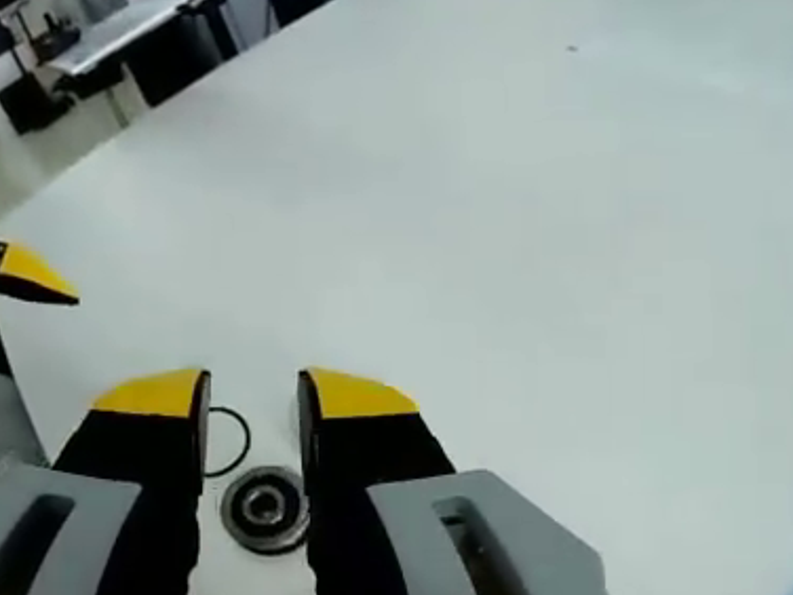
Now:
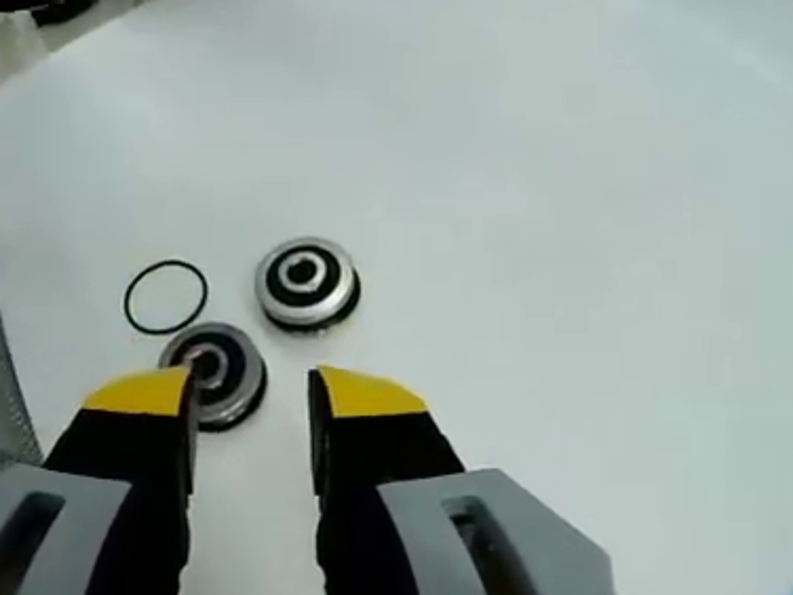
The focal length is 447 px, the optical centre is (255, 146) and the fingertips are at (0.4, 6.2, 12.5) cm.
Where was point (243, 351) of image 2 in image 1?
[296, 490]
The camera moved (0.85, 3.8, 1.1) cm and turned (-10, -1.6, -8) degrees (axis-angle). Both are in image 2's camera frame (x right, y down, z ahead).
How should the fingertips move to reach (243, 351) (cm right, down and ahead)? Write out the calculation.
Match in image 1: (296, 490)
Lens distortion: too large to triangulate
Depth ≈ 15.6 cm
Right of the camera ≈ -0.4 cm
Down from the camera ≈ 7.7 cm
From the fingertips = (right, down, depth) - fingertips = (-0.4, 7.7, 15.6) - (0.4, 6.2, 12.5) = (-0.8, 1.5, 3.1) cm
Would closing now pinch that exact spot? no
